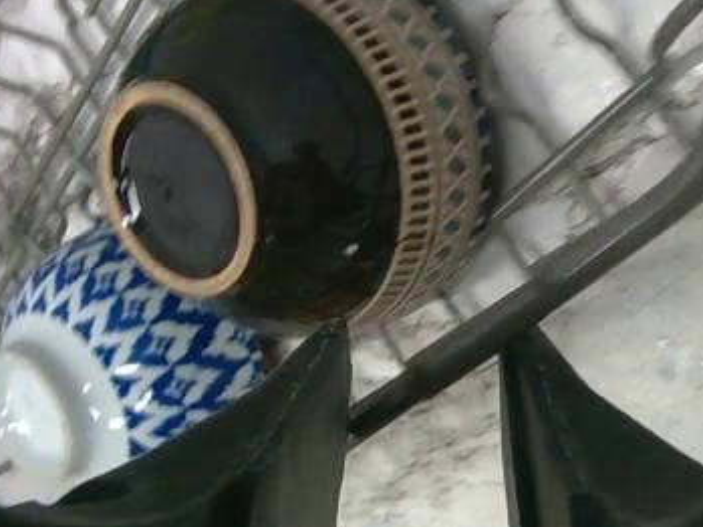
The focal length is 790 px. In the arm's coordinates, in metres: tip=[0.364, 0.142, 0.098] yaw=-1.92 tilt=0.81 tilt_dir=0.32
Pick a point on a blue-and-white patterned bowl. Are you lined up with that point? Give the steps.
Blue-and-white patterned bowl: at (111, 365)
Going straight down, the gripper lands at: (610, 245)
Gap right in the image ≈ -0.145 m
Gap up in the image ≈ -0.045 m
Image right, in the arm's axes = (cos(yaw), sin(yaw)) = (cos(-1.92), sin(-1.92)) = (-0.342, -0.940)
Image up, in the arm's axes = (-sin(yaw), cos(yaw)) = (0.940, -0.342)
Move = gap right × image right + gap up × image up = -0.145 × (-0.342, -0.940) + (-0.045) × (0.940, -0.342) = (0.007, 0.152) m
Target = tip + move = (0.364, 0.142) + (0.007, 0.152) = (0.371, 0.294) m
Distance to move = √(0.007² + 0.152²) = 0.152 m
Lined up (within 0.02 m)? 0.152 ≥ 0.02, so no
